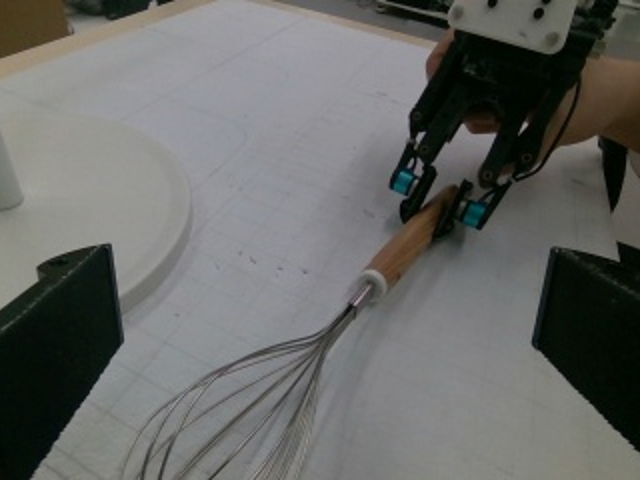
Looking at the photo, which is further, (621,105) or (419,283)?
(621,105)

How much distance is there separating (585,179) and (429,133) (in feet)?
0.64

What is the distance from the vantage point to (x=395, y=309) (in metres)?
0.24

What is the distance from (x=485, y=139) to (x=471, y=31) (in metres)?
0.20

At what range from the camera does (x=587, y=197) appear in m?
0.37

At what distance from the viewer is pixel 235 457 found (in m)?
0.17

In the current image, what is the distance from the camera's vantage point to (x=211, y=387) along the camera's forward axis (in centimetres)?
18.6

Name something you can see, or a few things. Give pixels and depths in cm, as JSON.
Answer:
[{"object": "handle", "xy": [405, 245], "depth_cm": 25.1}]

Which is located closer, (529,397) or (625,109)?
(529,397)

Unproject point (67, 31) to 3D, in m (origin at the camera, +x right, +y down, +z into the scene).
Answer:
(-1.066, -0.882, 1.734)

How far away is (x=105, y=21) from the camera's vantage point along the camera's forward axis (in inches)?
82.29

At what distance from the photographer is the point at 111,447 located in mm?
160

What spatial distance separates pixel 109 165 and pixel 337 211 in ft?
0.51

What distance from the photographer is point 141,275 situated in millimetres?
212

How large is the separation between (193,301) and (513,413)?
162 millimetres

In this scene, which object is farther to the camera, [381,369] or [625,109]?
[625,109]

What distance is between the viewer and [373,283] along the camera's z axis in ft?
0.75

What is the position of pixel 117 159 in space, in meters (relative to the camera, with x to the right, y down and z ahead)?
(-0.136, -0.054, 0.280)
